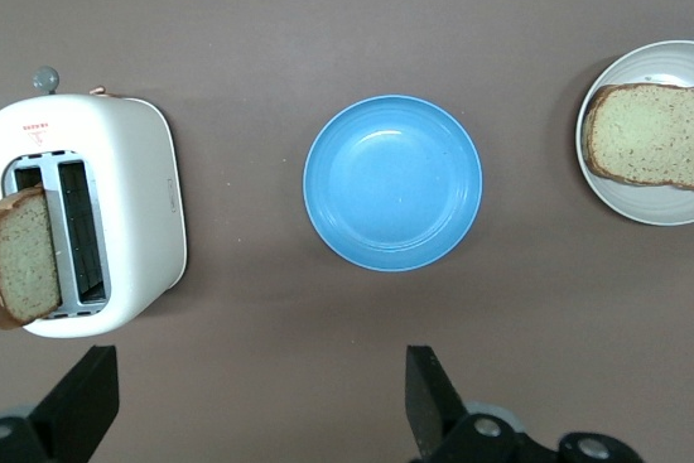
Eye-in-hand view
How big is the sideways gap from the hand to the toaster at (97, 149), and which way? 16.1 cm left
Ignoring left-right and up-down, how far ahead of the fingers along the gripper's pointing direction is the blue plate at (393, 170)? Around 39.8 cm
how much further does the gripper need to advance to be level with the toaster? Around 26.7 cm
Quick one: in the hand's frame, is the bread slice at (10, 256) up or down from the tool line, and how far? 2.5 cm down
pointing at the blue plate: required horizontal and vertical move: 12.2 cm right and 2.7 cm up
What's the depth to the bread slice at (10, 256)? Around 38.2 cm
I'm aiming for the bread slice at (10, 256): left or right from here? Left
